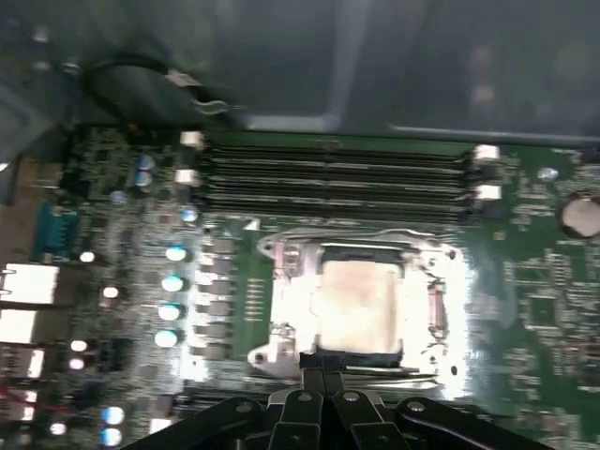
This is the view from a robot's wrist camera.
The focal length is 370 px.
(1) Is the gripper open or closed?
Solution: closed, or nearly so
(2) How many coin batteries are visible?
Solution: one
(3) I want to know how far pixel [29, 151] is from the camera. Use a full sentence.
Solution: The distance between the lens and pixel [29, 151] is 176 mm.
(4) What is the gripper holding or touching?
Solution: It doesn't appear to be holding anything, though its tips are over the lower edge of the CPU socket.
